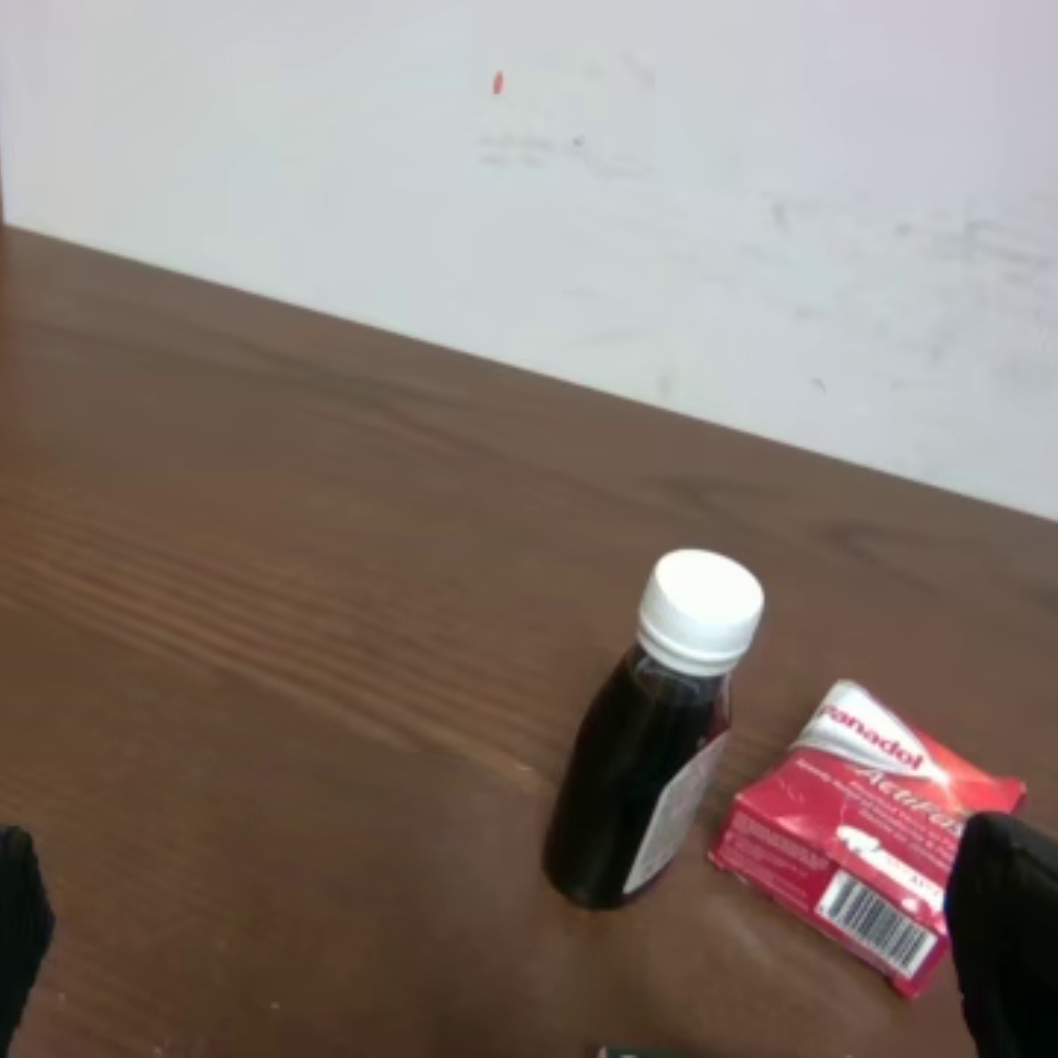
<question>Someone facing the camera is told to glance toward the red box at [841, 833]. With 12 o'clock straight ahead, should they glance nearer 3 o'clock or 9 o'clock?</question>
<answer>9 o'clock.</answer>
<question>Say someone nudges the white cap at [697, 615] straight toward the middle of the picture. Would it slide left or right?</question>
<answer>Left.</answer>
